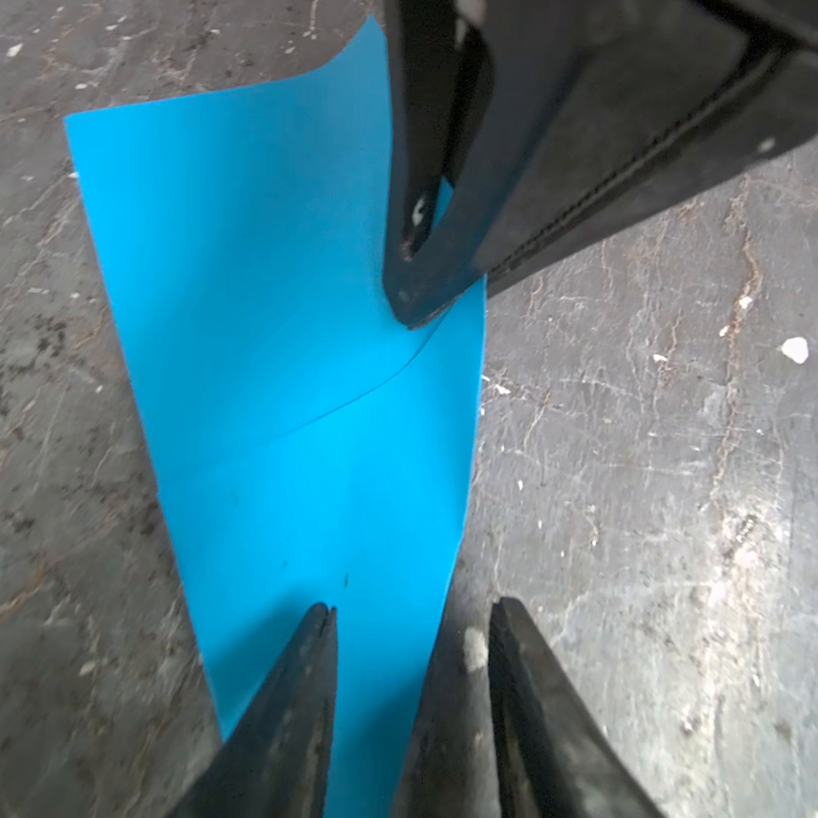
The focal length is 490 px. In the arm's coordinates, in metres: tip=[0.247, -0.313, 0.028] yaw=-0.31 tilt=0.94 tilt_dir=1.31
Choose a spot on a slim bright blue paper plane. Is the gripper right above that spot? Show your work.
Slim bright blue paper plane: at (308, 408)
Going straight down, the gripper lands at: (413, 639)
Offset right in the image ≈ -0.028 m
Offset up in the image ≈ 0.051 m
Image right, in the arm's axes = (cos(yaw), sin(yaw)) = (cos(-0.31), sin(-0.31)) = (0.952, -0.305)
Image up, in the arm's axes = (-sin(yaw), cos(yaw)) = (0.305, 0.952)
Move = offset right · image right + offset up · image up = -0.028 · (0.952, -0.305) + 0.051 · (0.305, 0.952) = (-0.011, 0.057) m
New position = tip + move = (0.247, -0.313) + (-0.011, 0.057) = (0.236, -0.256) m
Distance to move = √((-0.011)² + 0.057²) = 0.058 m
Lined up (within 0.02 m)? 0.058 ≥ 0.02, so no
